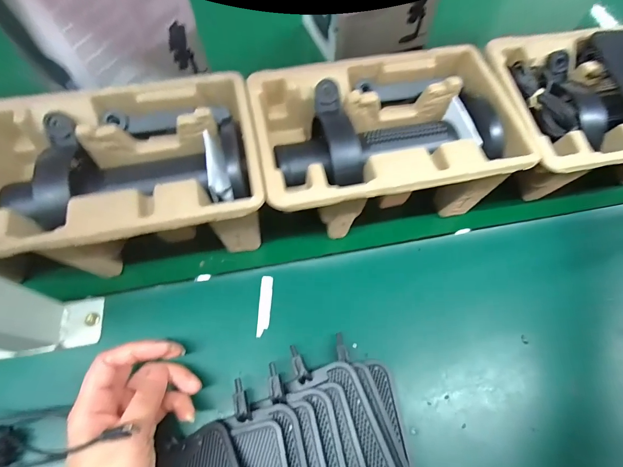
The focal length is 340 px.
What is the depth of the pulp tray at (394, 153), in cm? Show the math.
Opposite edges: (261, 165), (522, 120)
Real size ≈ 26.4 cm
Size in the image = √((522 - 261)² + (165 - 120)²) = 265 px
Distance from the camera = focal length × real size / size in the image = 340 × 26.4 / 265 = 33.9 cm
